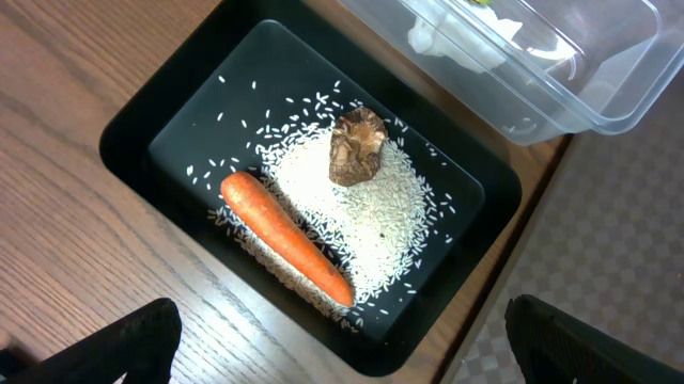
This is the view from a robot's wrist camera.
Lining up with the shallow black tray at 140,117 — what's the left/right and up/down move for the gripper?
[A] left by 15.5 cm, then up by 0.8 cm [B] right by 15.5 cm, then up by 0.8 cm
[A] left by 15.5 cm, then up by 0.8 cm
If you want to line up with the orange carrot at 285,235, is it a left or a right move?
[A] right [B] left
[B] left
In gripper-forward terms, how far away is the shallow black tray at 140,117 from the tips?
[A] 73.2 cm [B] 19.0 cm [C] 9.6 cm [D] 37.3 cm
[B] 19.0 cm
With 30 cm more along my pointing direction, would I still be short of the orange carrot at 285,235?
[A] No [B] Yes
[A] No
